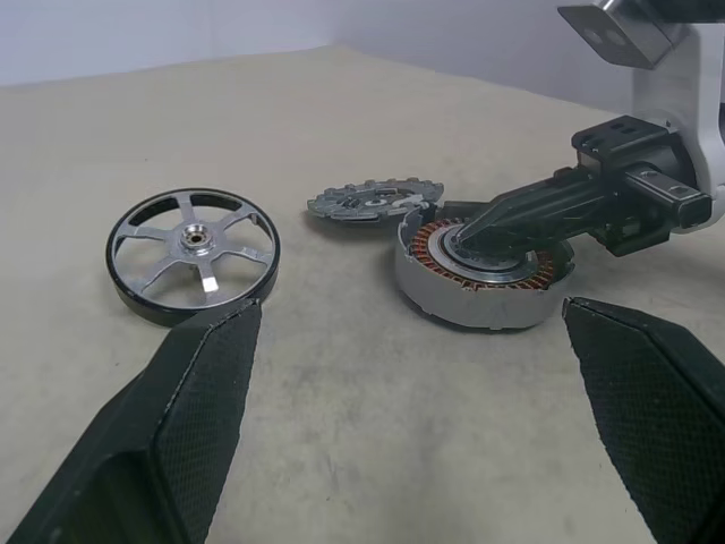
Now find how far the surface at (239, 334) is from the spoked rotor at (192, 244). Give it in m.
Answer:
approx. 0.146 meters
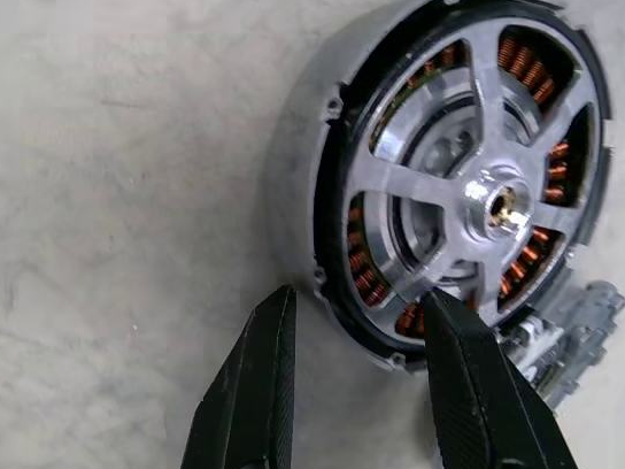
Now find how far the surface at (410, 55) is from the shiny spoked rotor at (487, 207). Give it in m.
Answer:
approx. 0.034 meters
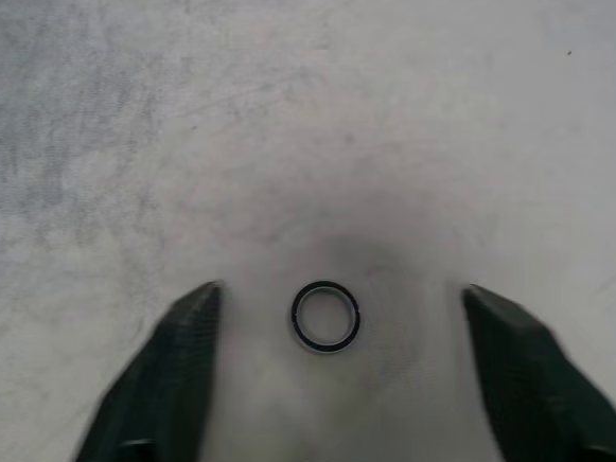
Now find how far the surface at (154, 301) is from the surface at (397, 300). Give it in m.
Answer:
approx. 0.064 meters
